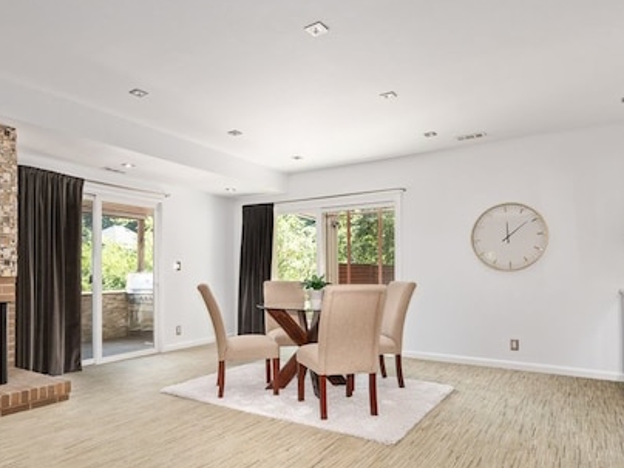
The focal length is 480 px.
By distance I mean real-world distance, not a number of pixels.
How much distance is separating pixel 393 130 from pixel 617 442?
315 cm

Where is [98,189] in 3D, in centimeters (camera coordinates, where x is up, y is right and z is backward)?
(52, -248, -542)

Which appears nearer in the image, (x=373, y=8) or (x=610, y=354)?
(x=373, y=8)

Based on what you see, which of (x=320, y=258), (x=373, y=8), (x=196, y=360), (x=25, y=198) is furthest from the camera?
(x=320, y=258)

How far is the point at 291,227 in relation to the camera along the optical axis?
23.3ft

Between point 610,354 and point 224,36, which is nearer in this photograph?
point 224,36

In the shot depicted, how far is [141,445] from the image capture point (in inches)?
115

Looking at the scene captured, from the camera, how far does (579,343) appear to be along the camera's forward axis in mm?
5058

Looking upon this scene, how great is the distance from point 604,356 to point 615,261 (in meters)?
0.93

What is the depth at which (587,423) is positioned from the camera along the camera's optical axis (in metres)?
3.54

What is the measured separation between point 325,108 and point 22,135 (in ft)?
8.53

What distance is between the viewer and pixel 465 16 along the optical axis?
9.05 ft

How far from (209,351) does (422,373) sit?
276cm

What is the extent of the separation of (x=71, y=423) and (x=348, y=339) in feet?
6.70

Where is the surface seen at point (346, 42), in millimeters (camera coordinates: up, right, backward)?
(1185, 205, -3022)

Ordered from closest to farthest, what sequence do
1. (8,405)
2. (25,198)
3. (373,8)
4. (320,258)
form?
1. (373,8)
2. (8,405)
3. (25,198)
4. (320,258)

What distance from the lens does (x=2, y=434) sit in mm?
3023

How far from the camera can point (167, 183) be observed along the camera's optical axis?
6.24 m

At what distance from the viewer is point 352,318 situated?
11.5 feet

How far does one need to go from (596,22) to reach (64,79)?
3.49m

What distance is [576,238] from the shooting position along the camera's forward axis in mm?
5104

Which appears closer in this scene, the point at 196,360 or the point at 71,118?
the point at 71,118

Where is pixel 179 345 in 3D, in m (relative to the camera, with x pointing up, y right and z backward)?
(-1.52, -1.82, -6.48)
